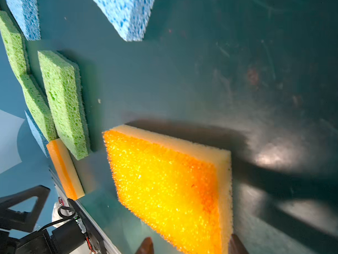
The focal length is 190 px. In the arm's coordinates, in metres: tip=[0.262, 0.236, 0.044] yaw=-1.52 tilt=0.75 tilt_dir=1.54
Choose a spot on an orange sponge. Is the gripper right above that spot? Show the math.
Orange sponge: pixel (167, 193)
Going straight down, the gripper lands at: (202, 227)
Gap right in the picture ~ -0.028 m
Gap up in the picture ~ 0.006 m
Picture right, in the arm's axes = (cos(yaw), sin(yaw)) = (cos(-1.52), sin(-1.52)) = (0.051, -0.999)
Picture up, in the arm's axes = (-sin(yaw), cos(yaw)) = (0.999, 0.051)
Move = gap right * picture right + gap up * picture up = -0.028 * (0.051, -0.999) + 0.006 * (0.999, 0.051) = (0.005, 0.028) m
Target = tip + move = (0.262, 0.236) + (0.005, 0.028) = (0.267, 0.264) m
Distance to move = sqrt(0.005**2 + 0.028**2) = 0.028 m
Lined up (within 0.02 m)? 0.028 >= 0.02, so no
